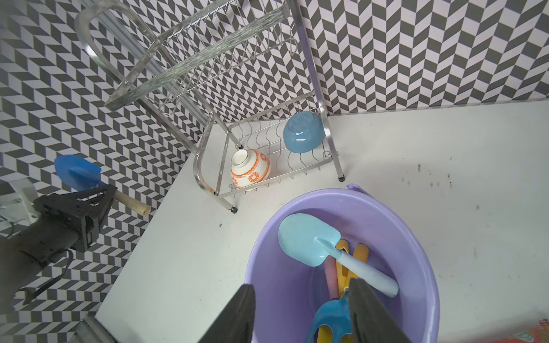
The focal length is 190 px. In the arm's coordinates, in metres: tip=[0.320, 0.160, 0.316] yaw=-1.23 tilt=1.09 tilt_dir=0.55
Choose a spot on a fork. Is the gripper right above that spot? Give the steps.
Fork: at (329, 315)
Going straight down, the gripper lands at: (355, 309)
Gap right in the picture ≈ -0.024 m
Gap up in the picture ≈ -0.008 m
Picture right, in the arm's axes = (cos(yaw), sin(yaw)) = (cos(-1.23), sin(-1.23)) = (0.334, -0.942)
Picture up, in the arm's axes = (-sin(yaw), cos(yaw)) = (0.942, 0.334)
Move = gap right · picture right + gap up · picture up = -0.024 · (0.334, -0.942) + (-0.008) · (0.942, 0.334) = (-0.016, 0.020) m
Goal = tip + move = (0.320, 0.160) + (-0.016, 0.020) = (0.304, 0.180) m
Distance to move = √((-0.016)² + 0.020²) = 0.026 m
Lined up (within 0.02 m)? 0.026 ≥ 0.02, so no
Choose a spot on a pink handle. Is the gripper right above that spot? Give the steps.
Pink handle: at (329, 276)
Going straight down, the gripper lands at: (355, 309)
Gap right in the picture ≈ -0.030 m
Gap up in the picture ≈ 0.045 m
Picture right, in the arm's axes = (cos(yaw), sin(yaw)) = (cos(-1.23), sin(-1.23)) = (0.334, -0.942)
Picture up, in the arm's axes = (-sin(yaw), cos(yaw)) = (0.942, 0.334)
Move = gap right · picture right + gap up · picture up = -0.030 · (0.334, -0.942) + 0.045 · (0.942, 0.334) = (0.032, 0.043) m
Goal = tip + move = (0.320, 0.160) + (0.032, 0.043) = (0.352, 0.203) m
Distance to move = √(0.032² + 0.043²) = 0.054 m
Lined up (within 0.02 m)? 0.054 ≥ 0.02, so no
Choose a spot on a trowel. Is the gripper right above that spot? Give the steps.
Trowel: at (308, 241)
Going straight down, the gripper lands at: (355, 309)
Gap right in the picture ≈ -0.042 m
Gap up in the picture ≈ 0.080 m
Picture right, in the arm's axes = (cos(yaw), sin(yaw)) = (cos(-1.23), sin(-1.23)) = (0.334, -0.942)
Picture up, in the arm's axes = (-sin(yaw), cos(yaw)) = (0.942, 0.334)
Move = gap right · picture right + gap up · picture up = -0.042 · (0.334, -0.942) + 0.080 · (0.942, 0.334) = (0.061, 0.066) m
Goal = tip + move = (0.320, 0.160) + (0.061, 0.066) = (0.381, 0.226) m
Distance to move = √(0.061² + 0.066²) = 0.090 m
Lined up (within 0.02 m)? 0.090 ≥ 0.02, so no
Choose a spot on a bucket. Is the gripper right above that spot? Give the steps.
Bucket: at (264, 276)
Going straight down, the gripper lands at: (355, 309)
Gap right in the picture ≈ -0.098 m
Gap up in the picture ≈ 0.032 m
Picture right, in the arm's axes = (cos(yaw), sin(yaw)) = (cos(-1.23), sin(-1.23)) = (0.334, -0.942)
Picture up, in the arm's axes = (-sin(yaw), cos(yaw)) = (0.942, 0.334)
Move = gap right · picture right + gap up · picture up = -0.098 · (0.334, -0.942) + 0.032 · (0.942, 0.334) = (-0.003, 0.103) m
Goal = tip + move = (0.320, 0.160) + (-0.003, 0.103) = (0.317, 0.263) m
Distance to move = √((-0.003)² + 0.103²) = 0.103 m
Lined up (within 0.02 m)? 0.103 ≥ 0.02, so no
